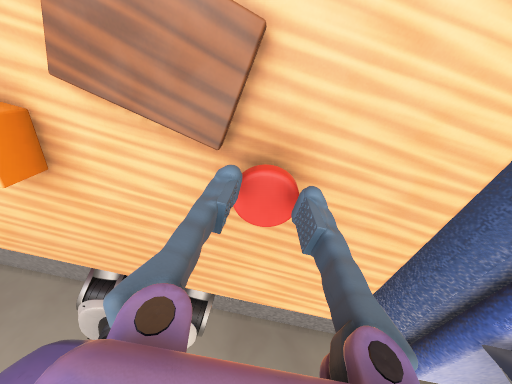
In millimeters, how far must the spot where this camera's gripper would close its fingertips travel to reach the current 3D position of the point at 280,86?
82

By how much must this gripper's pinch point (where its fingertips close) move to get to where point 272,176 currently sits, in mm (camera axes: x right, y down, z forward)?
(4, -13, 8)

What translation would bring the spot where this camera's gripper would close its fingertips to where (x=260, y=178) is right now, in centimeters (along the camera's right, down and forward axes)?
(-0.5, -1.2, 1.0)

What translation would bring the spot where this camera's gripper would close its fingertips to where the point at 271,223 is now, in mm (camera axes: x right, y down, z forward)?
(5, 25, 32)

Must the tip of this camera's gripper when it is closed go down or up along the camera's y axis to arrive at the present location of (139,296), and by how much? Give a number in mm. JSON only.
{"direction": "down", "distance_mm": 26}

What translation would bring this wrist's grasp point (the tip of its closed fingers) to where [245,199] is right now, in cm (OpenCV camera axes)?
(-1.7, 0.4, 2.0)

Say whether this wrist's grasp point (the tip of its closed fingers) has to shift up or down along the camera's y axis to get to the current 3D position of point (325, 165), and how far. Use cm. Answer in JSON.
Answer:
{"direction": "up", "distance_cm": 2.6}

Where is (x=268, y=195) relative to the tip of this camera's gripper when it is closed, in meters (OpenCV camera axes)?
(0.001, 0.001, 0.017)

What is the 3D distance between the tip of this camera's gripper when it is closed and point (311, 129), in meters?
0.069

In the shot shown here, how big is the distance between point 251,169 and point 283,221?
0.173ft

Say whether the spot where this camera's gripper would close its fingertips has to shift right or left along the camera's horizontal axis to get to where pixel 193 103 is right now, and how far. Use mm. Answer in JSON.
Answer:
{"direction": "left", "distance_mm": 54}

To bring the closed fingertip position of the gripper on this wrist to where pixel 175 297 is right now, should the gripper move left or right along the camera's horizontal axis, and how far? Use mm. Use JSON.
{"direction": "left", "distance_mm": 31}

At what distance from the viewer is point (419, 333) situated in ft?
2.108

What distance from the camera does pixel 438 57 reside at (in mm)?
129

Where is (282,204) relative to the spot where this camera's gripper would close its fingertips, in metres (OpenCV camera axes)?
(0.013, 0.008, 0.020)

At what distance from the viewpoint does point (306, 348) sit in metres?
1.619

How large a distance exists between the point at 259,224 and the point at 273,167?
5.2 cm

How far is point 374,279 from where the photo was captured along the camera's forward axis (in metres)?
0.250

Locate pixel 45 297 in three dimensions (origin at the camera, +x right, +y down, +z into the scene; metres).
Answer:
(-1.590, 0.797, 1.459)

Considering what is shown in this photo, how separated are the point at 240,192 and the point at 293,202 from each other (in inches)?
1.69
